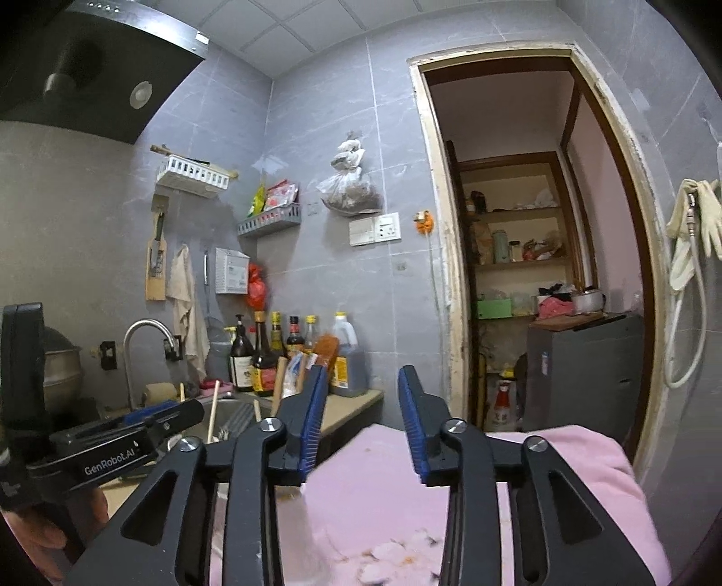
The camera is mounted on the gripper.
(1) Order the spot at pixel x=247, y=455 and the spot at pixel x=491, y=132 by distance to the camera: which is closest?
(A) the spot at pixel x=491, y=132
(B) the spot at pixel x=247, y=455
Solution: B
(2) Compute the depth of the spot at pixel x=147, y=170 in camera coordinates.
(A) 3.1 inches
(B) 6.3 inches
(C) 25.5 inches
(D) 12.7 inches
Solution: C
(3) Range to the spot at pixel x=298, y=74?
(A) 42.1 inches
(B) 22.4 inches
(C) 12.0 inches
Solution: A
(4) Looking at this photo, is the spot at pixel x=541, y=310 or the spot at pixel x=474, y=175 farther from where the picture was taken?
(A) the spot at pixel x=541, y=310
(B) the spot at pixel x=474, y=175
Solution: B
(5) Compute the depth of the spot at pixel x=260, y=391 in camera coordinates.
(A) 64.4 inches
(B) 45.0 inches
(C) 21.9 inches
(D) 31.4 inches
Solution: D
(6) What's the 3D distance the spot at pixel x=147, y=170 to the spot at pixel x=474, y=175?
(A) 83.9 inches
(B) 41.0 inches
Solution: A
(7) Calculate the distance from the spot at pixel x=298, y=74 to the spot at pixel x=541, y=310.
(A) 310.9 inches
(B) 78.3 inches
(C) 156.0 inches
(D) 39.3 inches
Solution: B
